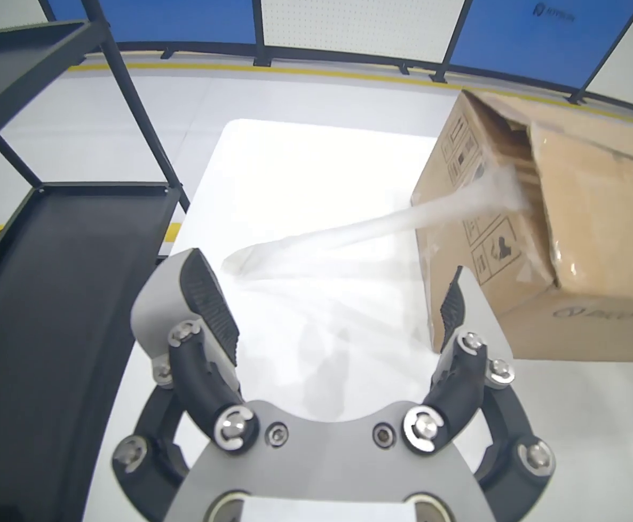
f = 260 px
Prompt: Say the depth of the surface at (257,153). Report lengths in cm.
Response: ~42.7 centimetres

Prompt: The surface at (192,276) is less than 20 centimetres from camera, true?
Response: Yes

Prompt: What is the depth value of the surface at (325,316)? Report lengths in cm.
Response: ~28.2 centimetres

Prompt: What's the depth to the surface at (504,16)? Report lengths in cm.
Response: ~160.2 centimetres

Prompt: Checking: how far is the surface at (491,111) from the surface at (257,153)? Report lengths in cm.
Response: ~33.6 centimetres

